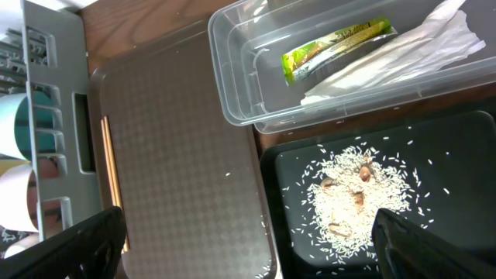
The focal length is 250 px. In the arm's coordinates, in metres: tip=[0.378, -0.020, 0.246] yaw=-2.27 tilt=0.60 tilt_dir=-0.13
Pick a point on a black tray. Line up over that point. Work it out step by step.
Black tray: at (457, 132)
Where the gripper would land: (311, 177)
Gap right in the image ~ 0.159 m
Gap up in the image ~ 0.057 m
Image right, in the arm's axes = (cos(yaw), sin(yaw)) = (cos(-2.27), sin(-2.27)) = (-0.644, -0.765)
Image up, in the arm's axes = (-sin(yaw), cos(yaw)) = (0.765, -0.644)
Move = gap right * image right + gap up * image up = 0.159 * (-0.644, -0.765) + 0.057 * (0.765, -0.644) = (-0.059, -0.158) m
Target = tip + move = (0.378, -0.020) + (-0.059, -0.158) = (0.319, -0.178) m
Length of the move = sqrt((-0.059)**2 + (-0.158)**2) = 0.169 m
Lined up to begin with (within 0.02 m)? 0.169 >= 0.02, so no
